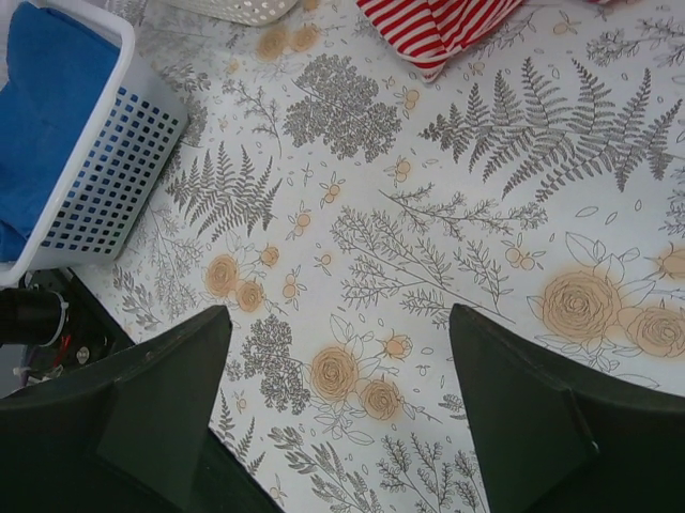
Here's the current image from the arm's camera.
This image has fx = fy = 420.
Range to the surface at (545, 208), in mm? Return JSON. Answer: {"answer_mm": 266}
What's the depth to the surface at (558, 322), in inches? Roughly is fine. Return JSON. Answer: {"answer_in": 10}
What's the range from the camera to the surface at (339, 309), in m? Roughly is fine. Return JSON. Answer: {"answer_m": 0.32}
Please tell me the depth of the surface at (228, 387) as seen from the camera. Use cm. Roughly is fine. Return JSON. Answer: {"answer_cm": 36}
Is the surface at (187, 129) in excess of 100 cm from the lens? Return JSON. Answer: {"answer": false}
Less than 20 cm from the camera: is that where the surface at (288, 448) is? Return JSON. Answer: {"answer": false}
